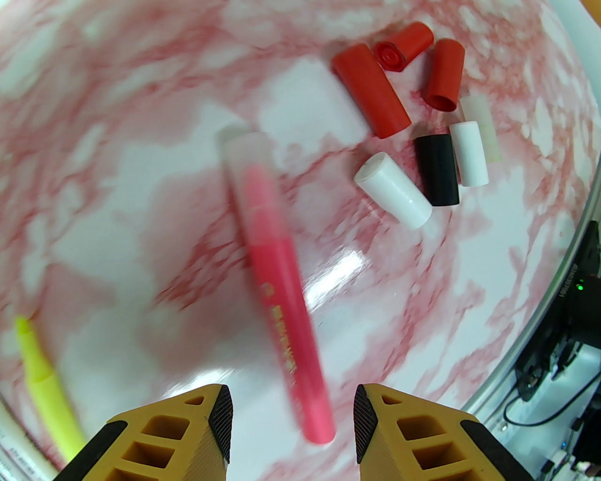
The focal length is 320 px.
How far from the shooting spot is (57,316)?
0.306 ft

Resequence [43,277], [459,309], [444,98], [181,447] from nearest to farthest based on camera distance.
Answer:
[181,447] → [43,277] → [444,98] → [459,309]

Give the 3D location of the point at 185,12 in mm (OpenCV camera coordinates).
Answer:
(-42, -90, 94)

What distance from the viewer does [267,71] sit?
0.107 metres

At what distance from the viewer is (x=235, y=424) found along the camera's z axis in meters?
0.120

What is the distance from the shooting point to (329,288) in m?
0.124

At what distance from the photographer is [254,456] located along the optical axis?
0.409ft

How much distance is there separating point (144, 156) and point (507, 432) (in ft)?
1.159

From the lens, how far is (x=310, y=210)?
118mm

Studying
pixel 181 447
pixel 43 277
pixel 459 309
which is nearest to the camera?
pixel 181 447

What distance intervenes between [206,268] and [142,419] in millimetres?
58

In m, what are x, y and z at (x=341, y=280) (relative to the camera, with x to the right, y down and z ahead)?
(0.020, 0.015, 0.125)

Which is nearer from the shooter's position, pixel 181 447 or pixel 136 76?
pixel 181 447

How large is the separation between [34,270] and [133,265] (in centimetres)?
4.4

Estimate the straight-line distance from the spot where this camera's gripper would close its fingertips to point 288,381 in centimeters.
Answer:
2.6

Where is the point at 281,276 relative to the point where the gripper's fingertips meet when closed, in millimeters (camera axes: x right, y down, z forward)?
(2, -34, 13)

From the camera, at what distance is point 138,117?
0.314 feet

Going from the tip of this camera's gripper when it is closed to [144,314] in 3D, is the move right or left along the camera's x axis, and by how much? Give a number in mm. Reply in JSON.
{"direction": "left", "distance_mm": 48}

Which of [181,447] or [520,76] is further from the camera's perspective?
[520,76]

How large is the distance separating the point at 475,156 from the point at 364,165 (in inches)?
2.30

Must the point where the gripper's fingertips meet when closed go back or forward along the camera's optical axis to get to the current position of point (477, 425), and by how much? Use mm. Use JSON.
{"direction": "back", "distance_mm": 31}

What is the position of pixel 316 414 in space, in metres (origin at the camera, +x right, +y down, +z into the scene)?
(0.010, 0.070, 0.115)

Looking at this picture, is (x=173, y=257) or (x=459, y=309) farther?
(x=459, y=309)

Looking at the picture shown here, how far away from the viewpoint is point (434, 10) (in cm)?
12.7

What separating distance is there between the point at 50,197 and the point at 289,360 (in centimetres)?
10.8

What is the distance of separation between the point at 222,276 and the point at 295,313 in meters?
0.029

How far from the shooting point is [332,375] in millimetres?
130
